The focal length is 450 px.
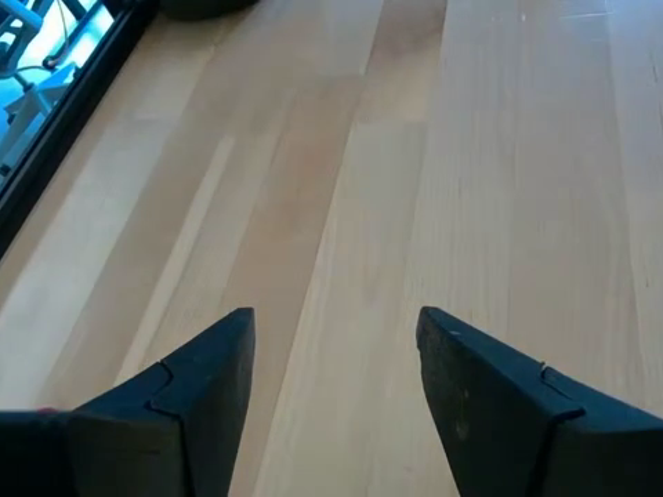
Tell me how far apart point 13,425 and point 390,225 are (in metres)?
0.207

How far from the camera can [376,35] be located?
320mm

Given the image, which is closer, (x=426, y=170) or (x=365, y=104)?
(x=426, y=170)

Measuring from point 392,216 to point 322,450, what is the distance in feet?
0.385

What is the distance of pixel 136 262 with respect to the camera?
0.262 meters

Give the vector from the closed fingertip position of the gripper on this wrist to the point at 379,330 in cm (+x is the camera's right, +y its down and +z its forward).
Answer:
(1.9, 1.6, 9.2)

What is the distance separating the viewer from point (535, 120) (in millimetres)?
243

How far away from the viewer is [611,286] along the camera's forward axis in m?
0.188

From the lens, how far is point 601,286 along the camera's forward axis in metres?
0.188

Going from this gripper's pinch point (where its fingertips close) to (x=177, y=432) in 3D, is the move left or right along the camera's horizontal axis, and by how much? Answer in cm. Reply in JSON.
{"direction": "left", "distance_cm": 2.1}

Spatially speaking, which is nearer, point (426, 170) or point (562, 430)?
point (562, 430)

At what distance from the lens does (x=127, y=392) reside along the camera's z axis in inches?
2.47

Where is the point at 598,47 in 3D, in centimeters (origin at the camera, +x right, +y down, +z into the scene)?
(14.8, -11.2, 26.0)

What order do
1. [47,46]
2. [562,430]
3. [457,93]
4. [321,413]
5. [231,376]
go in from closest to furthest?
[562,430]
[231,376]
[321,413]
[457,93]
[47,46]

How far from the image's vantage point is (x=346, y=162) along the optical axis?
26.2 centimetres

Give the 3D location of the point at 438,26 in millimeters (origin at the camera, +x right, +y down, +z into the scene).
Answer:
(71, -149, 306)

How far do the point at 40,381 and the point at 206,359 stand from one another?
0.218m

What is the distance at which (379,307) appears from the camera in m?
0.208

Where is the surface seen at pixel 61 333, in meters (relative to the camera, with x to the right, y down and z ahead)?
(-0.157, 0.050, 0.248)

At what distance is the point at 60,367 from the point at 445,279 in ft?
0.688

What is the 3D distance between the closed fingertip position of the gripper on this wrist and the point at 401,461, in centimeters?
8.9

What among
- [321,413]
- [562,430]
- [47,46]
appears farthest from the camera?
[47,46]

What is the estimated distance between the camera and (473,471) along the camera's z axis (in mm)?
80

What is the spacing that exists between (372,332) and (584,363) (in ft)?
0.268

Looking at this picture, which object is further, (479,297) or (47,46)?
(47,46)

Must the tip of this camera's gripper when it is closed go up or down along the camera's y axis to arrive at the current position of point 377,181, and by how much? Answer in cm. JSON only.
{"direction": "up", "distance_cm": 5.7}

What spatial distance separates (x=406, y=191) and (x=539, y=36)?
133mm
